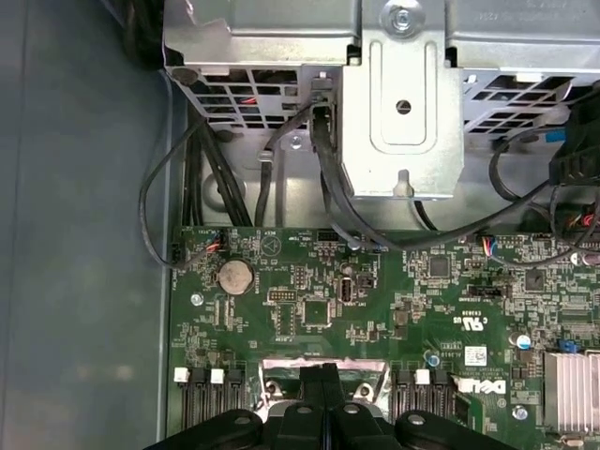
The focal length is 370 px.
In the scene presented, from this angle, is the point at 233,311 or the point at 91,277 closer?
the point at 91,277

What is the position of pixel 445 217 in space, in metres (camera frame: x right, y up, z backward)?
(0.095, 0.007, -0.238)

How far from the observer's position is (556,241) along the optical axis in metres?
0.224

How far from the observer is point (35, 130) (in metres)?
0.117

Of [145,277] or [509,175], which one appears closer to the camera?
[145,277]

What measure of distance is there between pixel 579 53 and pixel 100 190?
0.204 m

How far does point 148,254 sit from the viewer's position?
200mm

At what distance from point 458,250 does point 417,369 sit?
0.075 m

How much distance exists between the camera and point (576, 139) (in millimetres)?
172

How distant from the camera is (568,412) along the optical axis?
211 mm

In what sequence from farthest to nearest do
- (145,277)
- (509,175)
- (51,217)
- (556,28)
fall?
(509,175)
(145,277)
(556,28)
(51,217)

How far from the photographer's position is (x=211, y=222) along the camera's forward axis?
0.244 meters

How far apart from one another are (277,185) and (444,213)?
0.109 m

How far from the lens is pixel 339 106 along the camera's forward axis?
15.3cm

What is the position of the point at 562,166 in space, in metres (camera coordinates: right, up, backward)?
(0.126, 0.030, -0.175)

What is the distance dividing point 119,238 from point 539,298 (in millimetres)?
237

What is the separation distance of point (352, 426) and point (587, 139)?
0.164 meters

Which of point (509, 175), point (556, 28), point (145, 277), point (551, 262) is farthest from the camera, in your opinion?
point (509, 175)

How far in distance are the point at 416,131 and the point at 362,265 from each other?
100 mm

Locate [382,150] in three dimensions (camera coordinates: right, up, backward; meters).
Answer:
(0.033, 0.031, -0.146)

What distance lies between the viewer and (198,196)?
24.3 centimetres

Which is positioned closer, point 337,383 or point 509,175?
point 337,383

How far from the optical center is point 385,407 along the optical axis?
21.3cm
